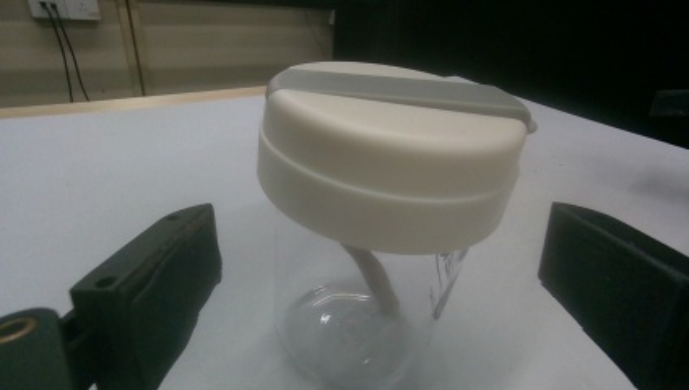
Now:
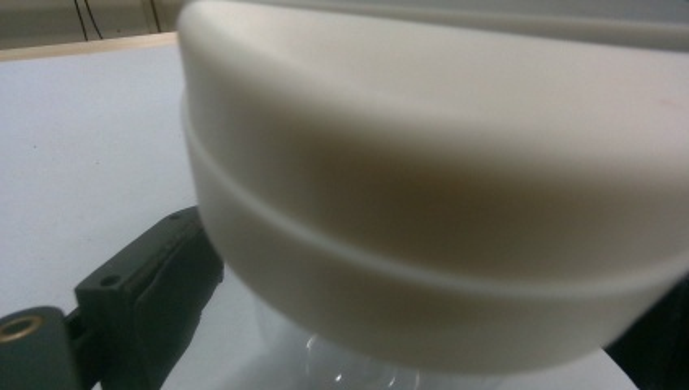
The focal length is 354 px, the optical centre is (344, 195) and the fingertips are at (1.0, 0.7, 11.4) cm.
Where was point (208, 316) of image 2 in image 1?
[206, 316]
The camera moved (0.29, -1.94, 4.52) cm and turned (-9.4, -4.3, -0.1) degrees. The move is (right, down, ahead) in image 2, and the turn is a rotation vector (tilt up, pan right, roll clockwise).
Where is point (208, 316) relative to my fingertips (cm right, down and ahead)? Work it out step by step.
In image 1: (206, 316)
Lens distortion: small
With the camera's turn undone = (206, 316) rotated by (9.4, 4.3, 0.1) degrees = (240, 252)
Shift in y = 252 − 316 = -64 px
Pixels from centre = 252 − 195 = 57 px
Depth = (focal length × move down − pixels from centre × move ahead) / shift = (354 × (-1.94) − 57 × 4.52) / (-64) = (-686.76 − 257.64) / (-64) = -944.4 / (-64) = 14.8 cm
Right of the camera = (x − centre x) × depth / focal length = (208 − 344) × 14.8 / 354 = -5.7 cm
Down from the camera = (y − centre y) × depth / focal length = (316 − 195) × 14.8 / 354 = 5.1 cm
Offset = (right, down, depth) − fingertips = (-5.7, 5.1, 14.8) − (1.0, 0.7, 11.4) = (-6.7, 4.4, 3.4) cm
Would the fingertips close on that exact spot? no
